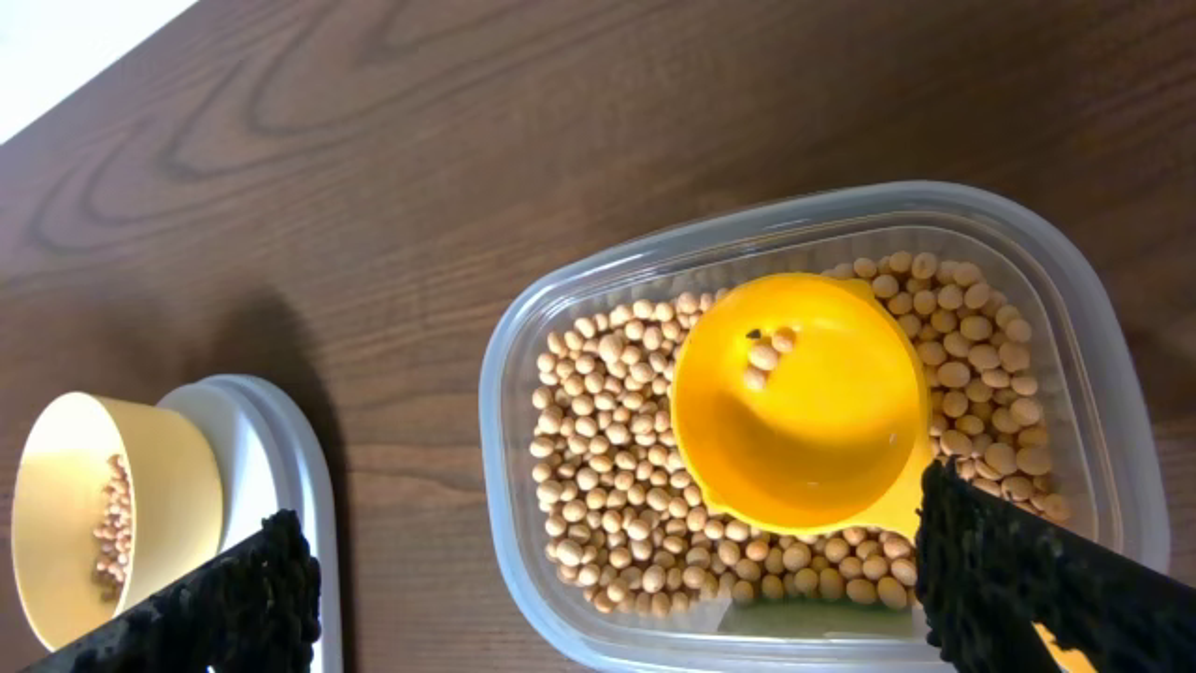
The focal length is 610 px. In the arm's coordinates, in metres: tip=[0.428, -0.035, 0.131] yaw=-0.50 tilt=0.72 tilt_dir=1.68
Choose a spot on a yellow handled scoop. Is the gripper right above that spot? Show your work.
Yellow handled scoop: pixel (795, 402)
Where the gripper would land: (719, 500)
Offset right in the image ~ 0.017 m
Offset up in the image ~ 0.027 m
Image right, in the arm's axes = (cos(yaw), sin(yaw)) = (cos(-0.50), sin(-0.50)) = (0.878, -0.479)
Image up, in the arm's axes = (-sin(yaw), cos(yaw)) = (0.479, 0.878)
Move = offset right * image right + offset up * image up = 0.017 * (0.878, -0.479) + 0.027 * (0.479, 0.878) = (0.028, 0.016) m
Goal = tip + move = (0.428, -0.035) + (0.028, 0.016) = (0.456, -0.019) m
Length of the move = sqrt(0.028**2 + 0.016**2) = 0.032 m
Lined up (within 0.02 m)? 0.032 >= 0.02, so no
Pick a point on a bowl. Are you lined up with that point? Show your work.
Bowl: pixel (66, 486)
Where the gripper would land: (719, 500)
Offset right in the image ~ -0.344 m
Offset up in the image ~ -0.016 m (measured parallel to the ground, though from here the point appears above the landing spot)
Image right, in the arm's axes = (cos(yaw), sin(yaw)) = (cos(-0.50), sin(-0.50)) = (0.878, -0.479)
Image up, in the arm's axes = (-sin(yaw), cos(yaw)) = (0.479, 0.878)
Move = offset right * image right + offset up * image up = -0.344 * (0.878, -0.479) + (-0.016) * (0.479, 0.878) = (-0.310, 0.151) m
Goal = tip + move = (0.428, -0.035) + (-0.310, 0.151) = (0.118, 0.116) m
Length of the move = sqrt((-0.310)**2 + 0.151**2) = 0.345 m
Lined up (within 0.02 m)? 0.345 >= 0.02, so no
